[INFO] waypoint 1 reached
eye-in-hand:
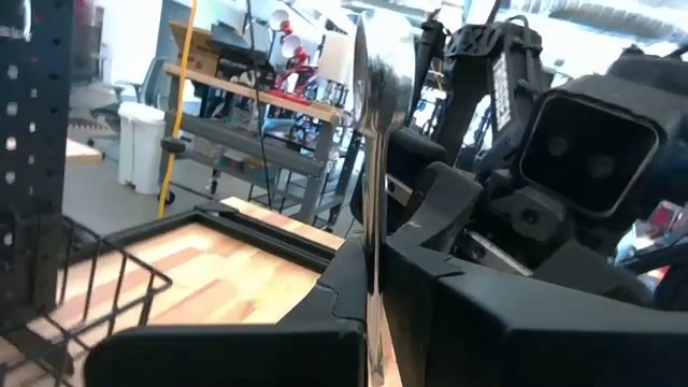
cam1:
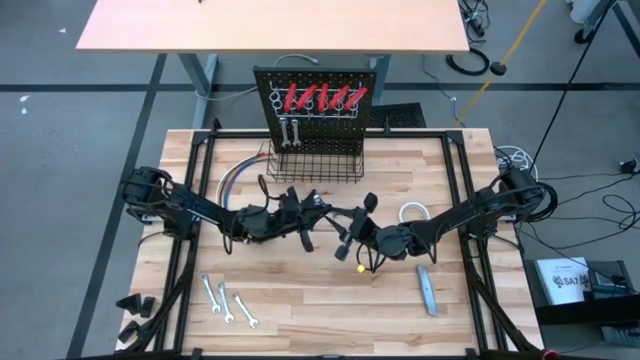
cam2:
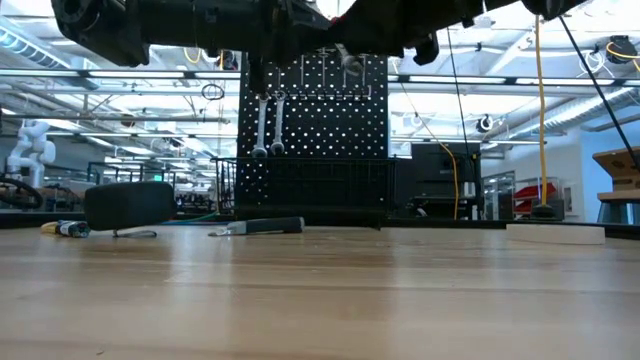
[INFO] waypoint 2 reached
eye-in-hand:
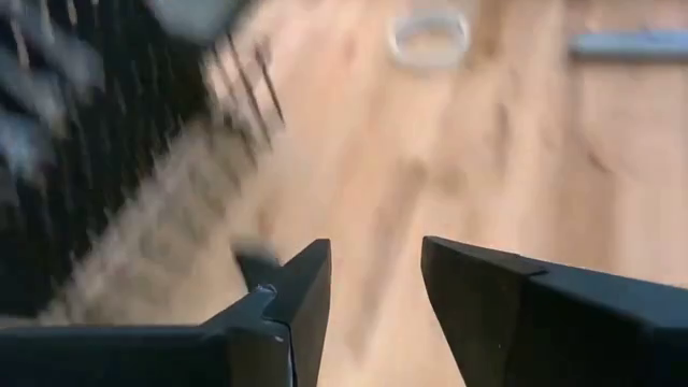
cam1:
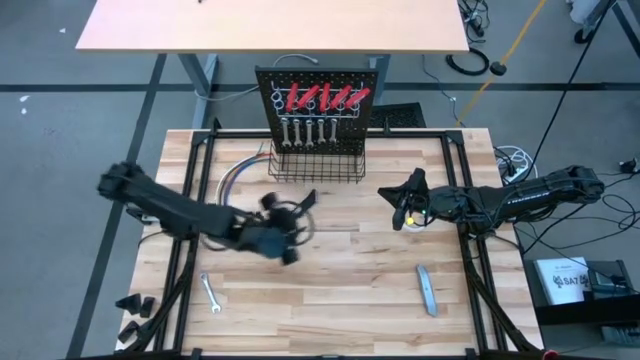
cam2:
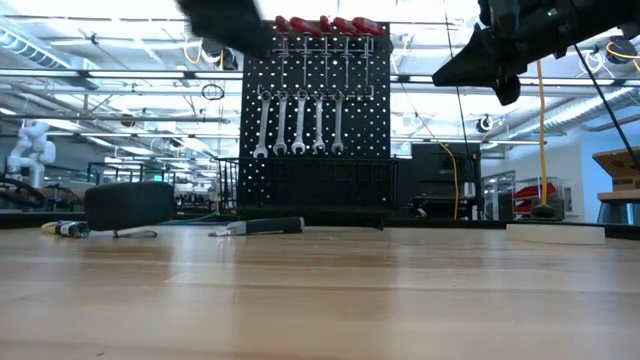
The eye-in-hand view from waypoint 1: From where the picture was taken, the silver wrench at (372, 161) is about ten centimetres away.
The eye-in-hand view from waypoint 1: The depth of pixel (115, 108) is three hundred fifty-three centimetres.
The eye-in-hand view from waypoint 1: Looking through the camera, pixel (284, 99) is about two hundred six centimetres away.
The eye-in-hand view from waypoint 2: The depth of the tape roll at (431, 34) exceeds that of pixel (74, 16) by seventeen centimetres.
